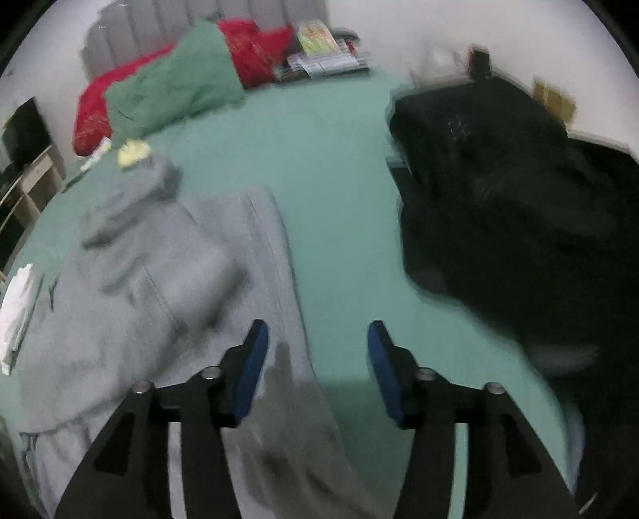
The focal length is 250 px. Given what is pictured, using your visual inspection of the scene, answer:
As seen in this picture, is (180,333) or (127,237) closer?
(180,333)

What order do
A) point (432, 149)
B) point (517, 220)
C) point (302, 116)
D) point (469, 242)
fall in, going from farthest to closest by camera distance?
point (302, 116) > point (432, 149) > point (469, 242) > point (517, 220)

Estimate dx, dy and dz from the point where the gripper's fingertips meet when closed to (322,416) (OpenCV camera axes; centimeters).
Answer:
(0.4, 6.6, 1.9)

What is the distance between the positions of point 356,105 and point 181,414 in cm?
57.7

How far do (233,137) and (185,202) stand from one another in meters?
0.202

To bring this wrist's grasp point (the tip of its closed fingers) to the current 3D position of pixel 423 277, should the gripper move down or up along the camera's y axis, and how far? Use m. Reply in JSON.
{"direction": "up", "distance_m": 0.027}

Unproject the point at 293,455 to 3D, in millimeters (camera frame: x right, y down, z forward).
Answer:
(-14, 128, 132)

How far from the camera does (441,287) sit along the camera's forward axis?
0.187 metres

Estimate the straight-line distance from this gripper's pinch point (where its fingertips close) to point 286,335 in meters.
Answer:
0.065

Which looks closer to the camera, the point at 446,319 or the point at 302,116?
the point at 446,319

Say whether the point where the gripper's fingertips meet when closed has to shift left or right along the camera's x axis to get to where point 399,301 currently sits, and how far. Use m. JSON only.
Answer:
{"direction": "right", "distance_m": 0.068}

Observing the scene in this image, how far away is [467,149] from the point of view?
0.553 feet

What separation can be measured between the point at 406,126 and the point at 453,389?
0.252 meters

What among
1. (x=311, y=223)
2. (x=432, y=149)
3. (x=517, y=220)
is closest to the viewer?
(x=517, y=220)

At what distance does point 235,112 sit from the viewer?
532mm

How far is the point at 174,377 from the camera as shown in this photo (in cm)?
17.1

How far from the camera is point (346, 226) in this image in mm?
249

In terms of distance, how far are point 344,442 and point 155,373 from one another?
0.162m

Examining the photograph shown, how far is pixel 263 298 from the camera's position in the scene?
0.683 feet

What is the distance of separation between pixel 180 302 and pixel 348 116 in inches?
17.13

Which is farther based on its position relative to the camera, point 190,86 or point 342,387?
point 190,86

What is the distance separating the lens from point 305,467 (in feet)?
0.414

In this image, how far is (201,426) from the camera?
0.050 metres

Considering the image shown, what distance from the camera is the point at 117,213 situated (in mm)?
272

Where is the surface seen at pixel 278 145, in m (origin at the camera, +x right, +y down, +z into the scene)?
(-0.058, -0.196, 0.371)

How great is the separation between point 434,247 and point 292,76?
2.578 feet

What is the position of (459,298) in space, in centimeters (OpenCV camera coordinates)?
(11.9, 2.6, 18.0)
